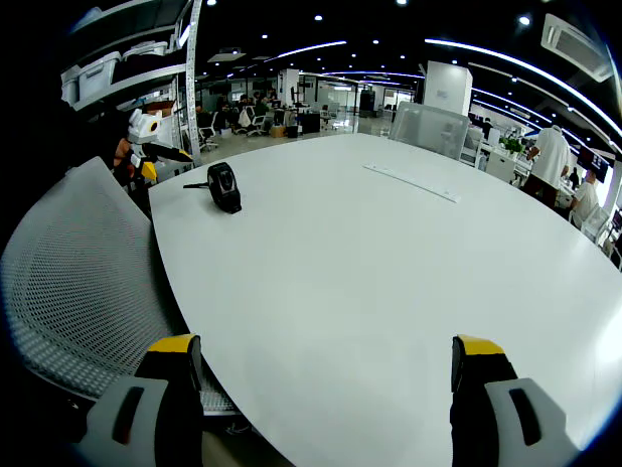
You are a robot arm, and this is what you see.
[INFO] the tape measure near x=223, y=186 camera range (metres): 0.381
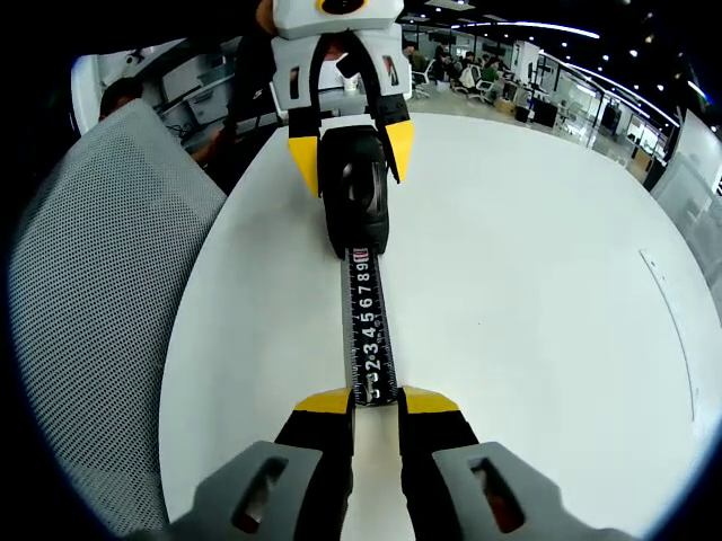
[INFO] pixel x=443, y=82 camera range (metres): 3.583
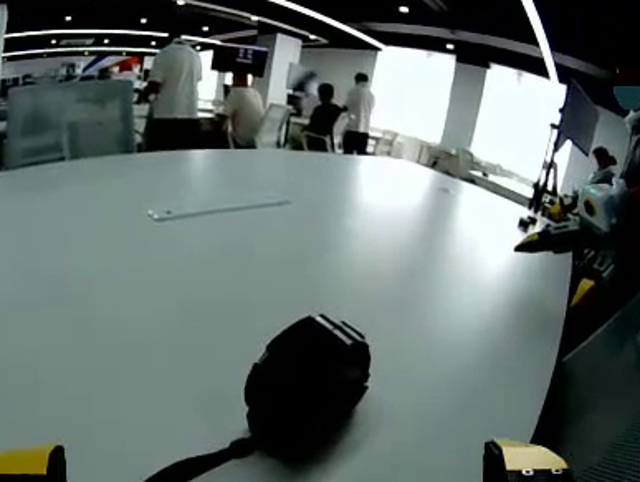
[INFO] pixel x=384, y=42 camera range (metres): 5.964
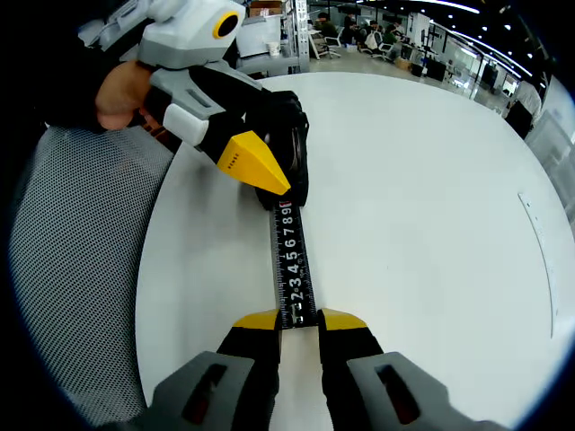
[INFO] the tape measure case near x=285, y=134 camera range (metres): 0.126
